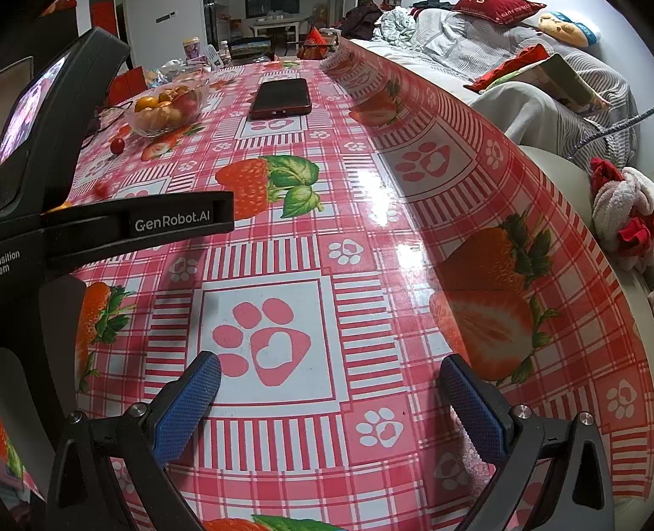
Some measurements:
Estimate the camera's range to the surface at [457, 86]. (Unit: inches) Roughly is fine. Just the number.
29
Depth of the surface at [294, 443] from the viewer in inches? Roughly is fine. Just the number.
3
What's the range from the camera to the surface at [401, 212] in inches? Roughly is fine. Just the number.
6
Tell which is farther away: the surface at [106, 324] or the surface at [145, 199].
surface at [106, 324]
